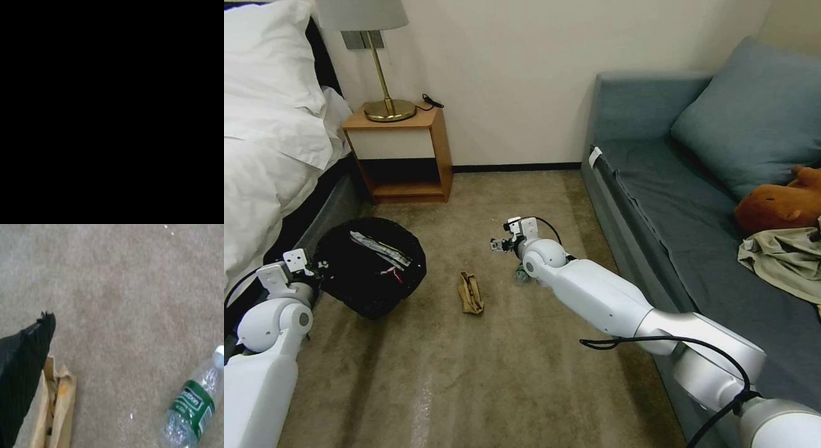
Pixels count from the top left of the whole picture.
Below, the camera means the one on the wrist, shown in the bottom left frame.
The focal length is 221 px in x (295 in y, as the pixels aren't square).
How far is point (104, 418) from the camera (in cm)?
39.8
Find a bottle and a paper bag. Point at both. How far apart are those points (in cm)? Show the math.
Bottle: pixel (195, 406), depth ≈ 34.6 cm
Paper bag: pixel (53, 416), depth ≈ 37.5 cm
Offset across the image ≈ 23.4 cm
Depth offset = 37.5 - 34.6 = 2.9 cm
Straight-line distance = sqrt(offset across the image^2 + depth offset^2) = sqrt(23.4^2 + 2.9^2) = 23.6 cm
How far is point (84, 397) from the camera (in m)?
0.415
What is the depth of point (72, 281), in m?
0.540
